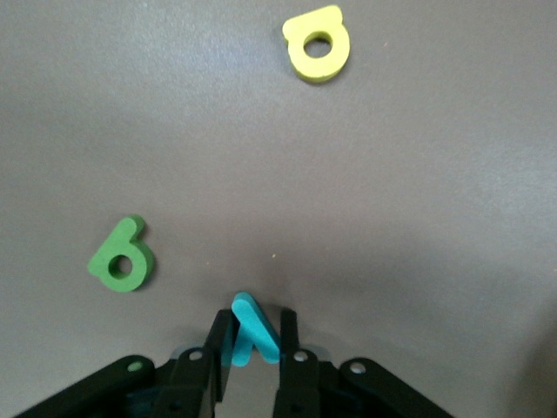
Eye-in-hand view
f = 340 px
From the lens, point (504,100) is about 142 mm away.
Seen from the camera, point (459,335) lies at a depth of 157 mm.
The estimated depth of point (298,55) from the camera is 135 mm.
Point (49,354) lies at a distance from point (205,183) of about 117 mm.
